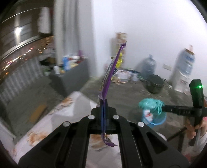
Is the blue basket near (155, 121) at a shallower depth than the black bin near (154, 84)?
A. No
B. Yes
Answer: B.
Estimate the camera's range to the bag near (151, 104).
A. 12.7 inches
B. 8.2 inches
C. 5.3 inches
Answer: B.
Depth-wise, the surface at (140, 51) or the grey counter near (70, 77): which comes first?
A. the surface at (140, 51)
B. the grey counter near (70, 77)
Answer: B.
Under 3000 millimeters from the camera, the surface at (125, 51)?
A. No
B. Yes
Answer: B.
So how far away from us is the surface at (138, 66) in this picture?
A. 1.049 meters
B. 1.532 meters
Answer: B.
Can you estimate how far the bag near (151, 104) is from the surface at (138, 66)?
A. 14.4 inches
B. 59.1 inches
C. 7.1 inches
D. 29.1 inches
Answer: B.
